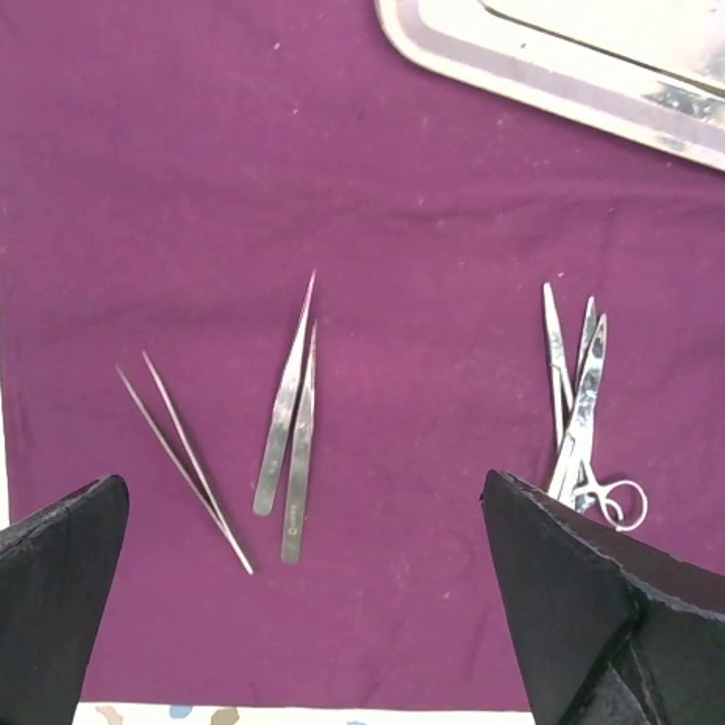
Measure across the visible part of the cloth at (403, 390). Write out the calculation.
Physical span ≈ 35.1 cm
Edge pixels: (403, 60), (403, 708)
Span in the image = 708 - 60 = 648 px
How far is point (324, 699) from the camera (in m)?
0.35
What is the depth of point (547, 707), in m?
0.11
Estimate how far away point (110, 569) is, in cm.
13.6
